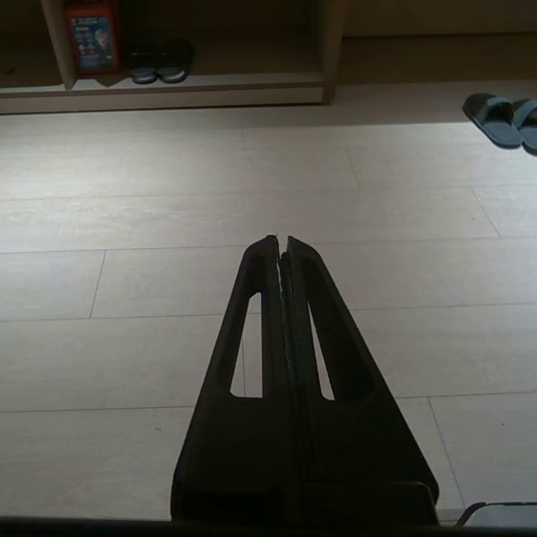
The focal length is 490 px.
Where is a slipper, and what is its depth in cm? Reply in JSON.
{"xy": [490, 110], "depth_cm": 141.2}
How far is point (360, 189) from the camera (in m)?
1.232
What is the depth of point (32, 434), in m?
0.789
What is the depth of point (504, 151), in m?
1.336
